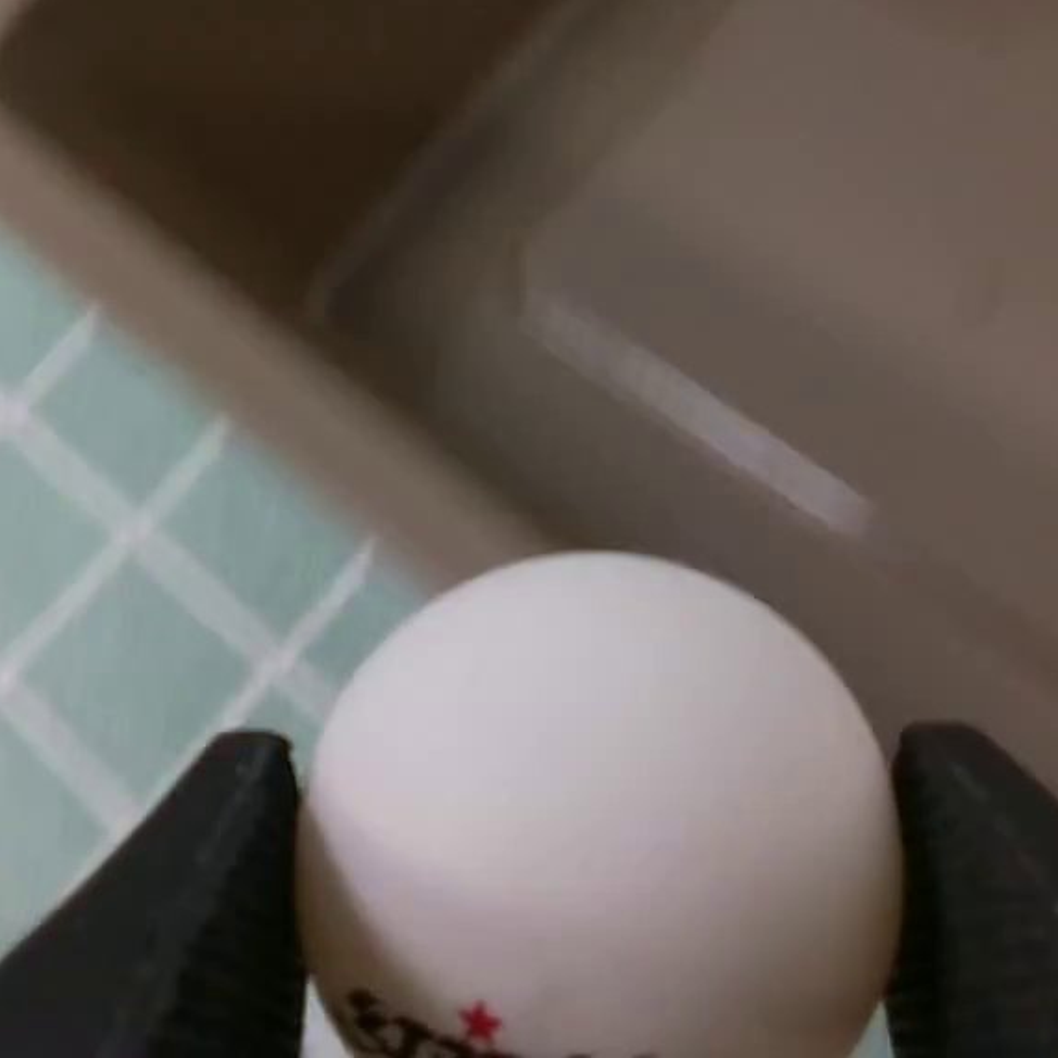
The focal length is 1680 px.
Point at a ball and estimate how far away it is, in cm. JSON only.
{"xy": [597, 842], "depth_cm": 9.1}
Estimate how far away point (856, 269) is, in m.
0.323
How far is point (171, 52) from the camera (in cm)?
31.1
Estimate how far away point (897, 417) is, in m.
0.306
